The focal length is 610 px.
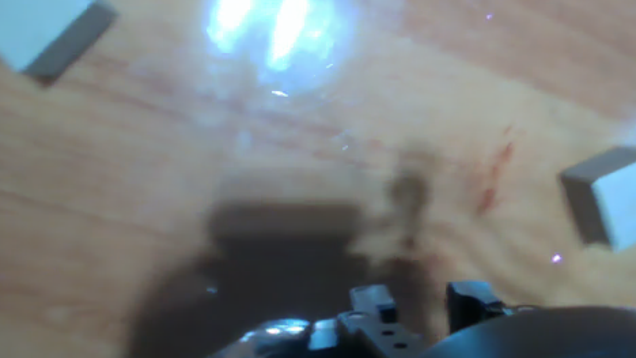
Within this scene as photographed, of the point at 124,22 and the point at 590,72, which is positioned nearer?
the point at 124,22

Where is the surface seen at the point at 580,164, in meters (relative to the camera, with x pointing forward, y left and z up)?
(0.432, -0.183, 0.011)

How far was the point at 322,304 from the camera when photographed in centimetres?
43.2

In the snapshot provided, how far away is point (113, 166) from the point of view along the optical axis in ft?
1.340

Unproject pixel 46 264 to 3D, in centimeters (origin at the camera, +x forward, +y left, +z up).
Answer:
(41.2, 18.0, -5.7)

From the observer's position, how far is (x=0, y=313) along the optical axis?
1.353 ft

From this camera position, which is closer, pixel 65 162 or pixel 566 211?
pixel 65 162

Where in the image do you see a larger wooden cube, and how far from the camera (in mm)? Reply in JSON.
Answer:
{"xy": [18, 11], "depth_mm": 335}

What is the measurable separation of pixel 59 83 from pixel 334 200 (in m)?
0.198

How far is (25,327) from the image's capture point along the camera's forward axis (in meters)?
0.415

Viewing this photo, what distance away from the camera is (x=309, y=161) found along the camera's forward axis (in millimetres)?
420

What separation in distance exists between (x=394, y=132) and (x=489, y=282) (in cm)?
12.8

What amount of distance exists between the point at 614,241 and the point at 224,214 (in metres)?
0.254

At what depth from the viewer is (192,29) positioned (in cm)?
40.2

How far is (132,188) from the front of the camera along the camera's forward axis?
411 mm

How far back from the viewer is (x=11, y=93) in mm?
397

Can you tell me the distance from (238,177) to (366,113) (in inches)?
3.84
